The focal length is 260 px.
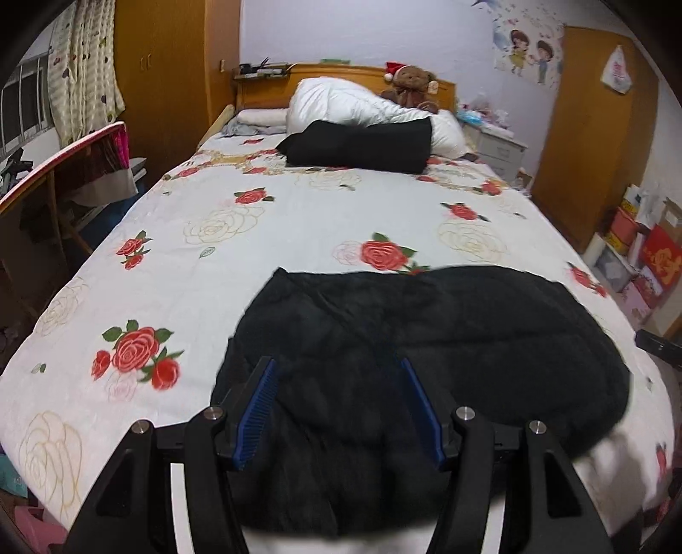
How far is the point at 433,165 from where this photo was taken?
0.96m

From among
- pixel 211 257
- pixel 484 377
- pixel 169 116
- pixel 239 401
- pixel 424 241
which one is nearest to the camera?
pixel 239 401

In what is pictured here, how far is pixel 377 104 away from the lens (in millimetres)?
944

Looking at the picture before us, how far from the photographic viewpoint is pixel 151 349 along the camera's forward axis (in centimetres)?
29.9

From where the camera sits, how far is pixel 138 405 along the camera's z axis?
23.1cm

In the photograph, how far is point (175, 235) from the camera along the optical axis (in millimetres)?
511

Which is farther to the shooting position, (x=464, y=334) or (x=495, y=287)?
(x=495, y=287)

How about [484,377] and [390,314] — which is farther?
[390,314]

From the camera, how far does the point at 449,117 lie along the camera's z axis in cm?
107.9

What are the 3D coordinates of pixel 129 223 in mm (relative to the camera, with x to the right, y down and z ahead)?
(-597, -198, 561)

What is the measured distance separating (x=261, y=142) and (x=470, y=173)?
98.0 centimetres

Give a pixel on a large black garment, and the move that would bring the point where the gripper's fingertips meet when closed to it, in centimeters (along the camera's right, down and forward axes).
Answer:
[426,341], offset (7.0, 0.4, 6.4)

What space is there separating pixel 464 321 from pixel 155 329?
1.324 ft

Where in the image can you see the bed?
(298, 222)

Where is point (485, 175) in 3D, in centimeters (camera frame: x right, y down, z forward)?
(67.0, -52.8, 96.0)

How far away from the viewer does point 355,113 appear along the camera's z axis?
93.9cm

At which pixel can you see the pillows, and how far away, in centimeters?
(341,102), 94.7 centimeters

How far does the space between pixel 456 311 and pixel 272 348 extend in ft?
0.52

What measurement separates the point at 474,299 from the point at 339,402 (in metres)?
0.15

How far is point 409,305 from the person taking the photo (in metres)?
0.23
